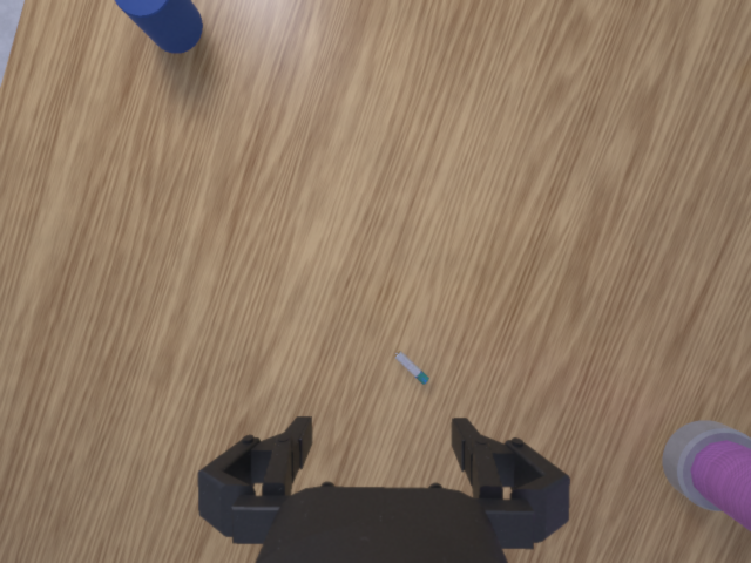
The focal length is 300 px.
**Tell me the sideways distance I'd have to cover to line up with the cylinder located at (167, 22).
A: left by 21.0 cm
B: right by 21.0 cm**
A

**How much approach distance remains between the fingertips and the spot at pixel (119, 488)?
A: 30.0 cm
B: 19.0 cm**
B

**Along the gripper frame's vertical axis, how far is the cylinder located at (167, 22) from where the gripper points?
A: up by 32.3 cm
B: down by 32.3 cm**
A

**how far should the hand go to the side and up or down to be in front of the spot at pixel (66, 248)
A: left by 36.1 cm, down by 10.6 cm
B: right by 36.1 cm, up by 10.6 cm
C: right by 36.1 cm, down by 10.6 cm
D: left by 36.1 cm, up by 10.6 cm**
D

